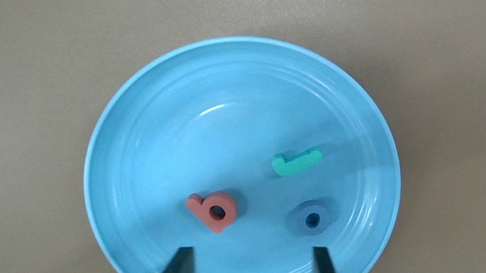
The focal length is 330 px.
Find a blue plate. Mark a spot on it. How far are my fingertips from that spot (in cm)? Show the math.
Where the fingertips would meet: at (252, 262), depth ≈ 16.4 cm
Blue plate: at (136, 152), depth ≈ 21.0 cm
Ahead = object depth - fingertip depth = 21.0 - 16.4 = 4.6 cm
Right of the fingertips ≈ -7.7 cm
Down from the fingertips ≈ -5.3 cm
Straight-line distance = √(ahead² + right² + down²) = √(4.6² + (-7.7)² + (-5.3)²) = 10.4 cm
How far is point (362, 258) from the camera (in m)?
0.22
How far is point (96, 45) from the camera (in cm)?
20.1
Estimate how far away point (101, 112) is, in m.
0.21
